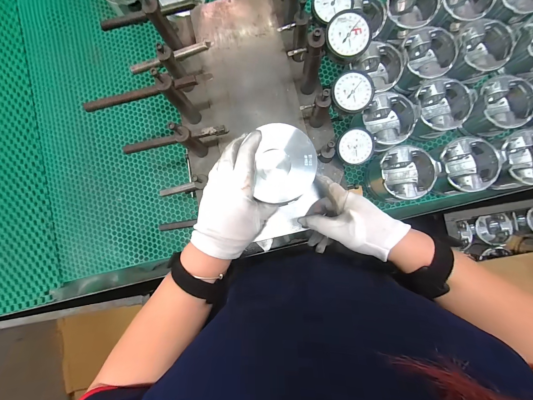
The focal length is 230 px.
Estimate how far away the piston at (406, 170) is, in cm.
45.1
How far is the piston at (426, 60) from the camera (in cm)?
46.4
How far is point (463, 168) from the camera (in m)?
0.413
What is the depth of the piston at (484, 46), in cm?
45.8
